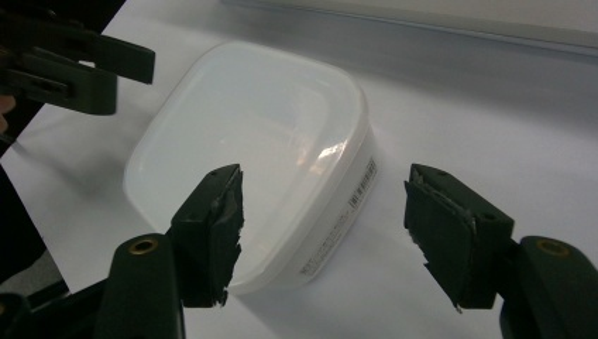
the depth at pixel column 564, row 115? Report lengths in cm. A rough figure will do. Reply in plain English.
The range from the camera to pixel column 564, row 115 is 15 centimetres.
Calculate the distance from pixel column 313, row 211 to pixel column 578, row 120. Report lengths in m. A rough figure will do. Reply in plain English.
The estimated distance from pixel column 578, row 120 to pixel column 313, row 211 is 0.14 metres.
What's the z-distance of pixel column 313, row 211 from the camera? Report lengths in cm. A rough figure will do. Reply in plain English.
Pixel column 313, row 211 lies at roughly 13 centimetres from the camera.
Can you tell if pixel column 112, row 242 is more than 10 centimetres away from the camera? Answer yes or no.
yes
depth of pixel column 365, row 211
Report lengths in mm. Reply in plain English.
The distance from the camera to pixel column 365, row 211 is 178 millimetres.
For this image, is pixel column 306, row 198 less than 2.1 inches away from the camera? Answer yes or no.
no
